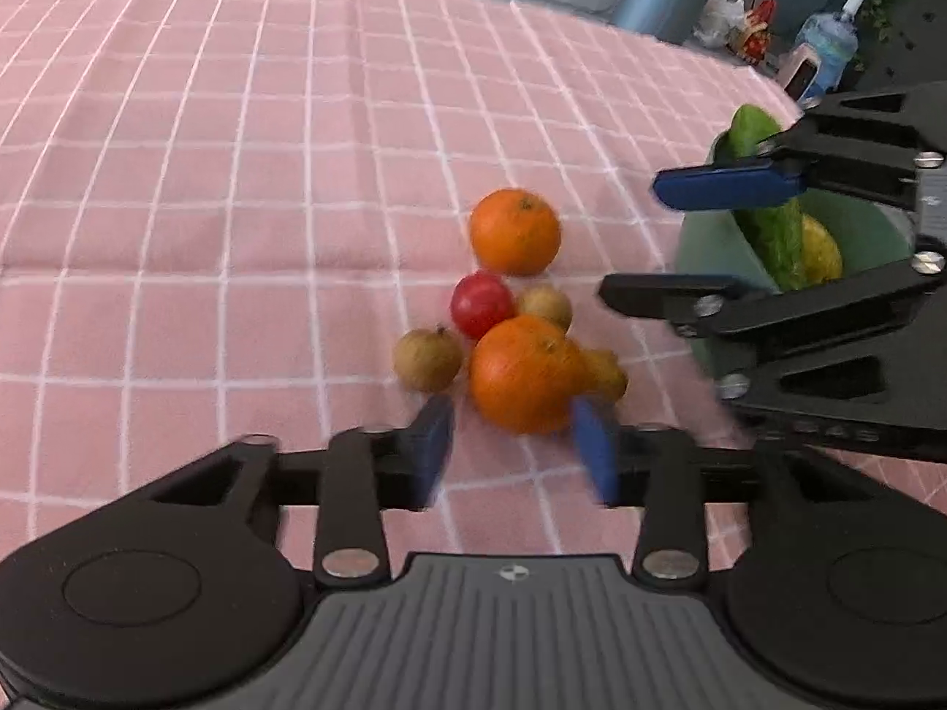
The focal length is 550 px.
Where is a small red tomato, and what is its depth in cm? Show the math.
Pixel: (479, 303)
Edge pixels: (453, 320), (505, 285)
Apparent size = √((505 − 453)² + (320 − 285)²) = 63 px
True size ≈ 2.6 cm
Distance from the camera = focal length × true size / apparent size = 550 × 2.6 / 63 = 22.7 cm
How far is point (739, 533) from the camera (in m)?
0.207
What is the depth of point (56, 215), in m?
0.184
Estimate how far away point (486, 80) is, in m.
0.370
